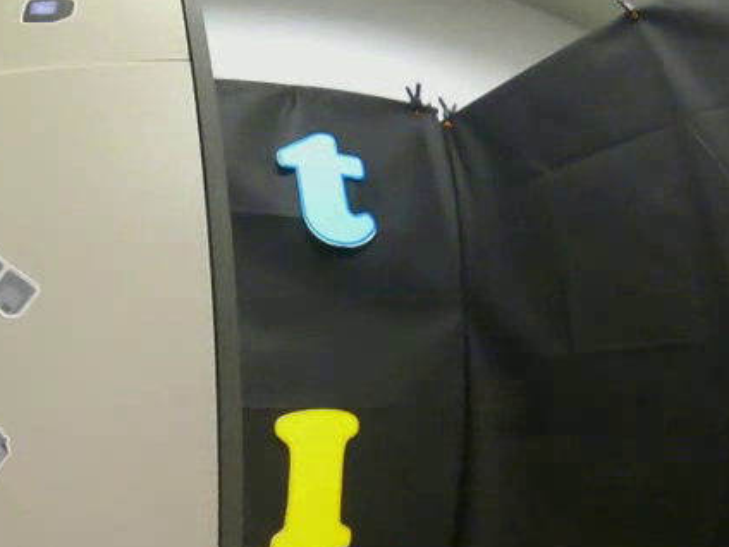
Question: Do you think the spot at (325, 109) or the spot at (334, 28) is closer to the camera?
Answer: spot at (325, 109)

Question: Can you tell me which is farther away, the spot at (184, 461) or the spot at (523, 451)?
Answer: spot at (523, 451)

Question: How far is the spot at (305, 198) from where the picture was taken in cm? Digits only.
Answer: 113.4

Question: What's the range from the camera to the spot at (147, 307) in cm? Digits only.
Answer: 34.7

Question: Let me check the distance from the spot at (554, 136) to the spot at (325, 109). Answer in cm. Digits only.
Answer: 53.0

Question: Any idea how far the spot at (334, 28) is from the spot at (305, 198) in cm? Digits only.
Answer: 71.8

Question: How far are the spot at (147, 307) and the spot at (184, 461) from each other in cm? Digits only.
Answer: 12.2

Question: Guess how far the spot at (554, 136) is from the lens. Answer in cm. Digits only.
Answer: 108.3

